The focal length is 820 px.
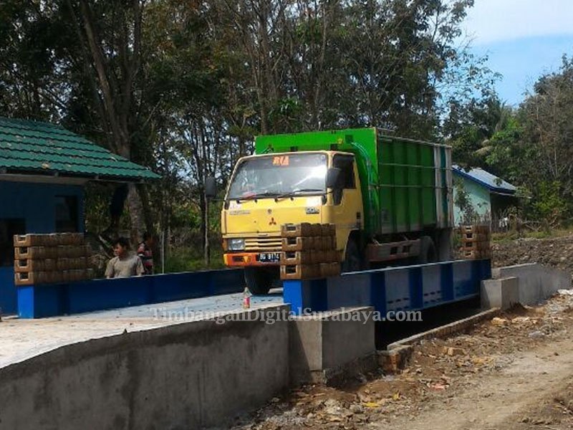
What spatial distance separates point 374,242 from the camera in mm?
13336

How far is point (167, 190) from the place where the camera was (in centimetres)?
3294

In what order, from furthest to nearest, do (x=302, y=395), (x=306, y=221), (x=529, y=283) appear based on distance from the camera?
1. (x=529, y=283)
2. (x=306, y=221)
3. (x=302, y=395)

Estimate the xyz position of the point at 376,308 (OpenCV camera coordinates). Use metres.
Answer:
(1.27, 1.32, 11.51)

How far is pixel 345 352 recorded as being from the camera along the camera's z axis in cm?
986

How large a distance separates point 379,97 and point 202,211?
10.8 meters

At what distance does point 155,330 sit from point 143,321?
3.45ft

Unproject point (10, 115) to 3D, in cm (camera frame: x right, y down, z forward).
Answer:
(-769, -278, 2278)

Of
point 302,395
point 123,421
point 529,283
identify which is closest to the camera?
point 123,421

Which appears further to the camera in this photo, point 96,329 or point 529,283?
point 529,283

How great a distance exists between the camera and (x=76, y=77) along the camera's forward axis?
21.5m

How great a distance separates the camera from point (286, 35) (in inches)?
921

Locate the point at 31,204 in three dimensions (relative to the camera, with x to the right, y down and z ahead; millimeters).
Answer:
(-4238, -173, 13609)

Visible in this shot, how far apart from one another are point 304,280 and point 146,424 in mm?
2986

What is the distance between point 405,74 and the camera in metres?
28.3

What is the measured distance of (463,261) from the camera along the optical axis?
593 inches

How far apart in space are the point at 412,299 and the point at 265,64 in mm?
12381

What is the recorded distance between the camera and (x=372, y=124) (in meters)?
28.8

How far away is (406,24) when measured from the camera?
1124 inches

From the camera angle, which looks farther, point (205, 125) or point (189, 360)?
point (205, 125)

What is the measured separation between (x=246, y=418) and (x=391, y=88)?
73.7 ft

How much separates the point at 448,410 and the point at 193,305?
12.9ft

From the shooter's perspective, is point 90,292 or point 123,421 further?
point 90,292
